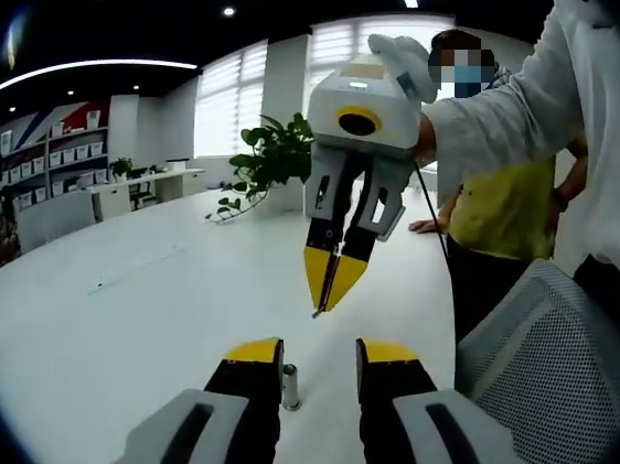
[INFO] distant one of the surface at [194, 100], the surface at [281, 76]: surface at [194, 100]
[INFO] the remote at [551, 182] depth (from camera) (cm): can't see any remote
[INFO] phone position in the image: not visible
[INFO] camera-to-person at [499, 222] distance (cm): 50.2
